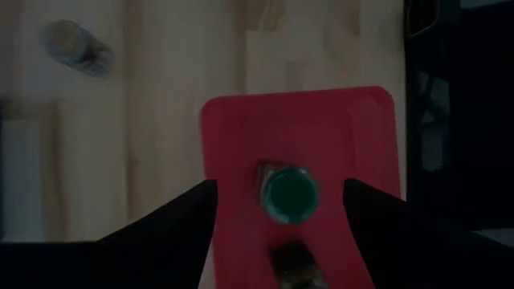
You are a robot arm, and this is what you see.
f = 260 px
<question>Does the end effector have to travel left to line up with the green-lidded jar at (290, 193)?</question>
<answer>no</answer>
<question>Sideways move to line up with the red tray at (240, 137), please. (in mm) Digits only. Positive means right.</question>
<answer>-33</answer>
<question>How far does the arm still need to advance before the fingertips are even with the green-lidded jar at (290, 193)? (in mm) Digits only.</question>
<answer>87</answer>
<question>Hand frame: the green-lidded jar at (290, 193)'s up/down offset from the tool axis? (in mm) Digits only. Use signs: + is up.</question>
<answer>-52</answer>
